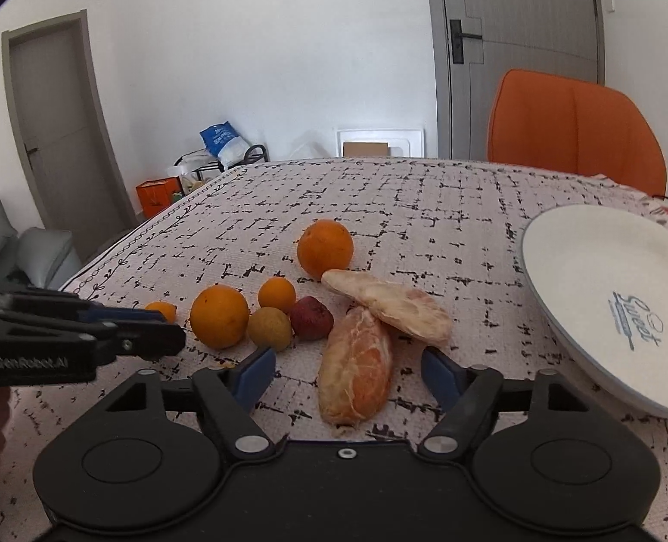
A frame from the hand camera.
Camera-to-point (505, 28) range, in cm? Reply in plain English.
Seen from the camera, point (505, 28) lies at a depth of 100.9 centimeters.
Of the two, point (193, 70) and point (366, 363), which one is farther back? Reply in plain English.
Of point (193, 70) and point (366, 363), the one farther from the camera is point (193, 70).
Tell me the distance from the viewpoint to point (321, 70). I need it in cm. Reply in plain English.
Point (321, 70) appears at a camera distance of 146.6 centimeters.
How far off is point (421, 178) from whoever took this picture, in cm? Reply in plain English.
The camera sees point (421, 178) at a depth of 35.5 centimeters.
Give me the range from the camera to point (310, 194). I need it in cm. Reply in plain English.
The distance from the camera to point (310, 194) is 36.6 centimeters.
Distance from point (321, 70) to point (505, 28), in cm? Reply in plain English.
Point (505, 28) and point (321, 70) are 97.1 centimeters apart.
